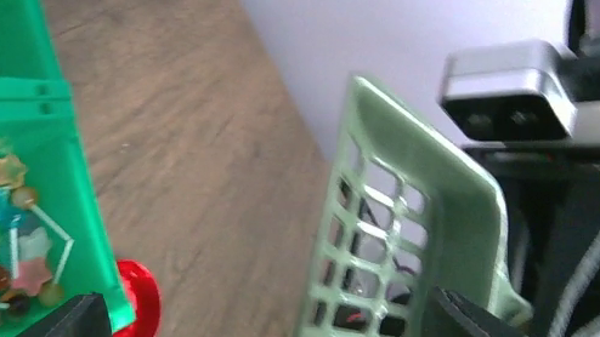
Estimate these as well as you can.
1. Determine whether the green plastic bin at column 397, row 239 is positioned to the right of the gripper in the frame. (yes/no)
yes
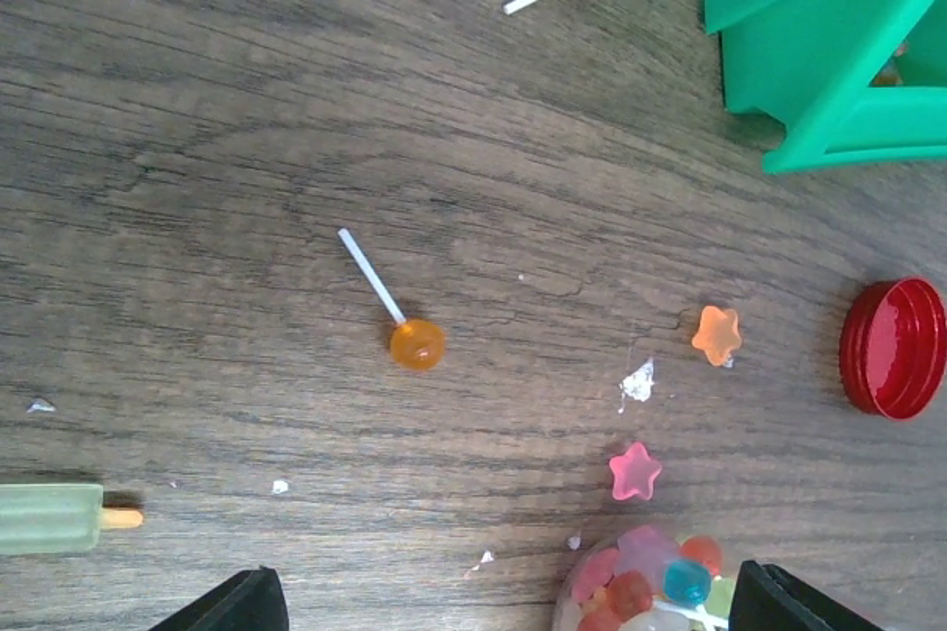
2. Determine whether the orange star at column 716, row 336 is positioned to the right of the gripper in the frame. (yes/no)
yes
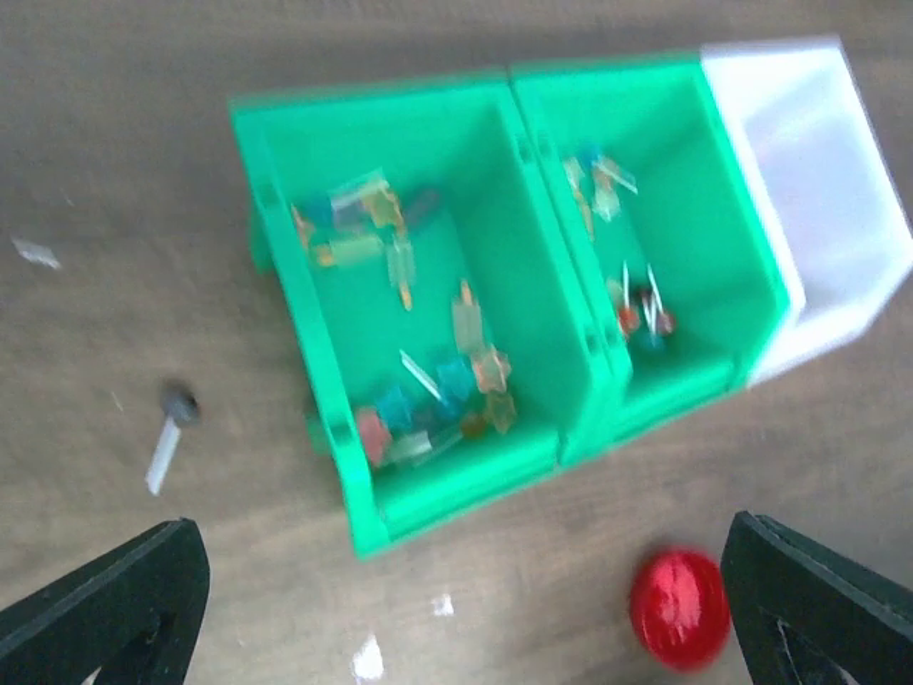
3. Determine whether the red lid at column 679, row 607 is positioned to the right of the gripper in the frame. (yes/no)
yes
